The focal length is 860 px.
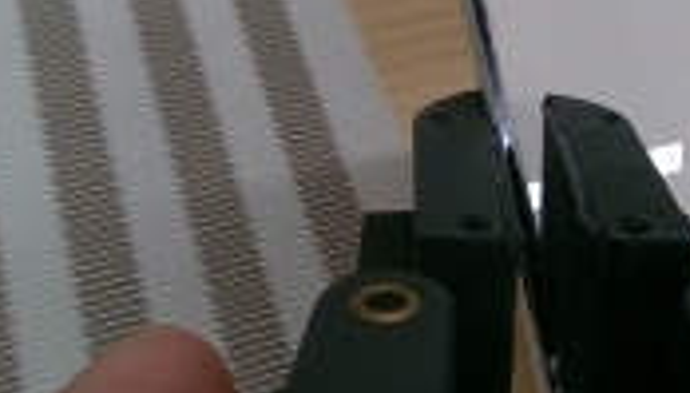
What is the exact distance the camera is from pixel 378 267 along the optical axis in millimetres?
87

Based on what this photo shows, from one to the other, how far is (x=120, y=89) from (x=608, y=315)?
0.134m

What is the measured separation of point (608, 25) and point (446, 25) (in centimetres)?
6.7

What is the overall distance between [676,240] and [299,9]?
14.4 cm

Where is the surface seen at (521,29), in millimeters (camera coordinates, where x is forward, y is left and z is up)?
(142, -30, 28)

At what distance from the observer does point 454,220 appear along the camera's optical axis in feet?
0.264

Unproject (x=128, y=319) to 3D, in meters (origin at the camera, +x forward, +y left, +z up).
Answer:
(0.165, 0.039, -0.022)

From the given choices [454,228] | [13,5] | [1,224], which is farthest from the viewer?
[13,5]

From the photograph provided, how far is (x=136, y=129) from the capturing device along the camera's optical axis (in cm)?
18.2

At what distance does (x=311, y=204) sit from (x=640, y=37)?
0.244 ft

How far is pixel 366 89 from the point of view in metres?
0.196

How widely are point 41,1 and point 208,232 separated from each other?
66 mm

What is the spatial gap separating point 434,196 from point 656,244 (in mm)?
22

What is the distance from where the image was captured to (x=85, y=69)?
187 millimetres

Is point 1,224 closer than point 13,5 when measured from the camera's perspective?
Yes

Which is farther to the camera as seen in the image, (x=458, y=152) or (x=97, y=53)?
(x=97, y=53)

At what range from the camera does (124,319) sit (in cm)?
16.5

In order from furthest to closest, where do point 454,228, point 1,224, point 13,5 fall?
point 13,5, point 1,224, point 454,228

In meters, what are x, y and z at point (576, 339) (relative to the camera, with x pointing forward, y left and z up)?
(0.082, -0.022, -0.014)

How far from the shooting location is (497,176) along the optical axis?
0.089 meters

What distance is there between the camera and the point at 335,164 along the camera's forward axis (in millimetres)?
186

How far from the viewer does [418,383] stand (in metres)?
0.063

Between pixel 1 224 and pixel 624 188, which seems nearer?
pixel 624 188
